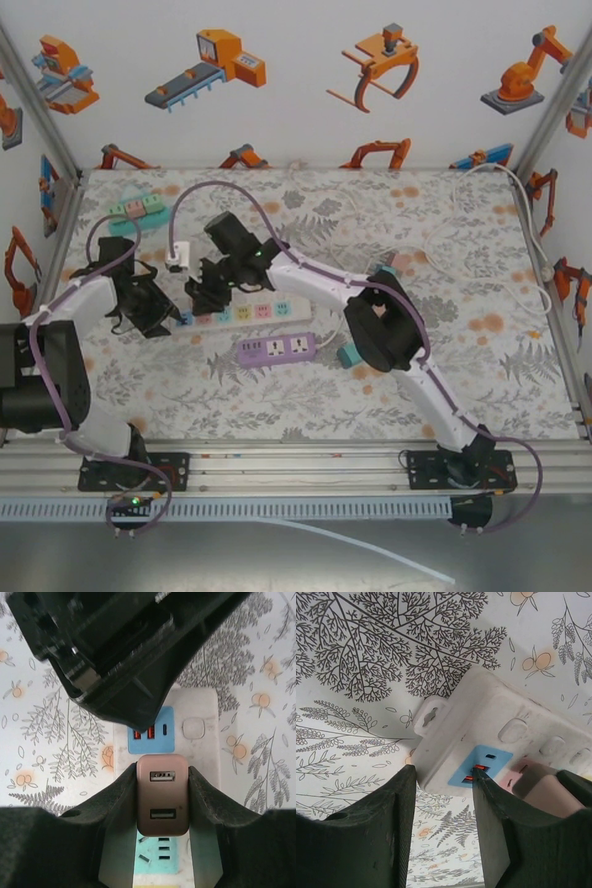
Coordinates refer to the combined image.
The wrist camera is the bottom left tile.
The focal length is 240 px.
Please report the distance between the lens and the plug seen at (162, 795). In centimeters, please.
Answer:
12.0 centimeters.
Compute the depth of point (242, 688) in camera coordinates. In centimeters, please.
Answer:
20.1 centimeters.
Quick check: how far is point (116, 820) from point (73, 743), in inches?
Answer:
6.3 inches.
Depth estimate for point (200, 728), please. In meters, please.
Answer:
0.173 meters.
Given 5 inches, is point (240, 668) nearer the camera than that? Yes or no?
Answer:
No.
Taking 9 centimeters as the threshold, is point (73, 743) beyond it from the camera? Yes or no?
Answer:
Yes.
